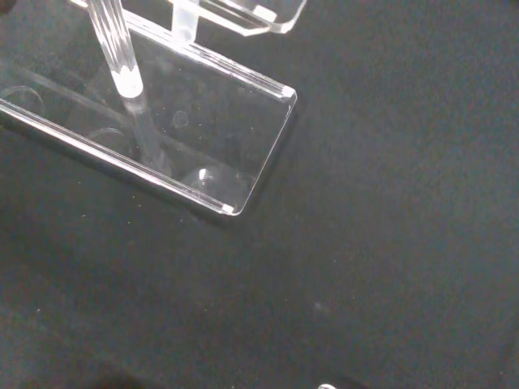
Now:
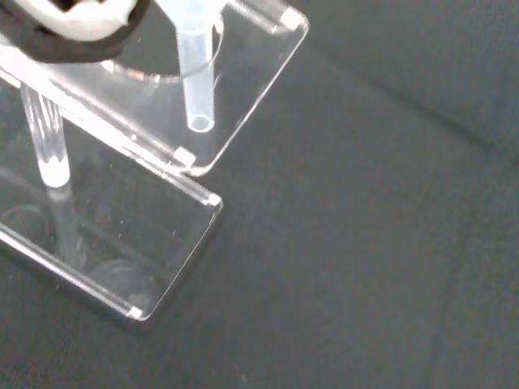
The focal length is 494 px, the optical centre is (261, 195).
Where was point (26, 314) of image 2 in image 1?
[128, 221]
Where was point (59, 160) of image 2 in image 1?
[130, 69]
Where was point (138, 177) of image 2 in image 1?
[208, 78]
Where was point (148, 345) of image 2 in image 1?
[243, 239]
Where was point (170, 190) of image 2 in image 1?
[242, 88]
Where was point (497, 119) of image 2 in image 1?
out of view
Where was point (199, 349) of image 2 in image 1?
[292, 239]
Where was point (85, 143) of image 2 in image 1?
[152, 51]
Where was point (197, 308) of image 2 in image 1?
[285, 201]
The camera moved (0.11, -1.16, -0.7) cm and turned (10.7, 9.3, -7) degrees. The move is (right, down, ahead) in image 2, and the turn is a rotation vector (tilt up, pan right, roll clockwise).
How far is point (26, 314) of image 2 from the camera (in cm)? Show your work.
In image 1: (128, 221)
Lens distortion: small
Corrected for the turn = (128, 221) rotated by (-10.7, -9.3, 7) degrees = (24, 297)
Disparity in y = 297 - 314 = -17 px
Pixels from centre = 297 - 195 = 102 px
Depth = (focal length * move down - pixels from centre * move ahead) / disparity = (494 * (-1.16) - 102 * (-0.7)) / (-17) = (-573.04 - (-71.4)) / (-17) = -501.64 / (-17) = 29.5 cm
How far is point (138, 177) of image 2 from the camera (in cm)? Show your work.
In image 1: (208, 78)
Lens distortion: small
Corrected for the turn = (208, 78) rotated by (-10.7, -9.3, 7) degrees = (137, 160)
Disparity in y = 160 - 177 = -17 px
Pixels from centre = 160 - 195 = -35 px
Depth = (focal length * move down - pixels from centre * move ahead) / disparity = (494 * (-1.16) - (-35) * (-0.7)) / (-17) = (-573.04 - 24.5) / (-17) = -597.54 / (-17) = 35.1 cm
